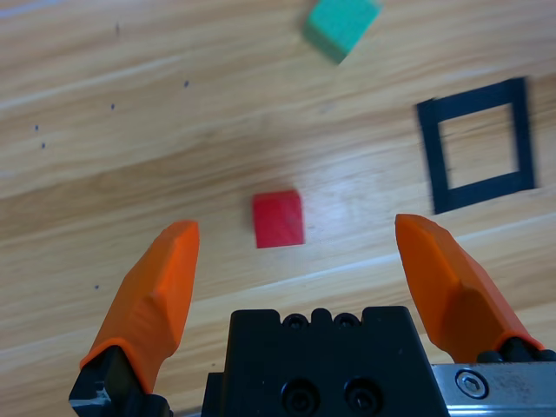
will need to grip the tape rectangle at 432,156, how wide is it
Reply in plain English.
Side to side, the width of the tape rectangle at 432,156 is about 9.9cm.

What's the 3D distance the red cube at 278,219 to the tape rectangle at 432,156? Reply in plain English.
The estimated distance from the tape rectangle at 432,156 to the red cube at 278,219 is 15.5cm.

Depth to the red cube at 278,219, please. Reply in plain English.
The z-distance from the camera to the red cube at 278,219 is 27.4cm.

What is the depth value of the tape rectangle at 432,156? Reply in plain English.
The estimated depth of the tape rectangle at 432,156 from the camera is 31.0cm.

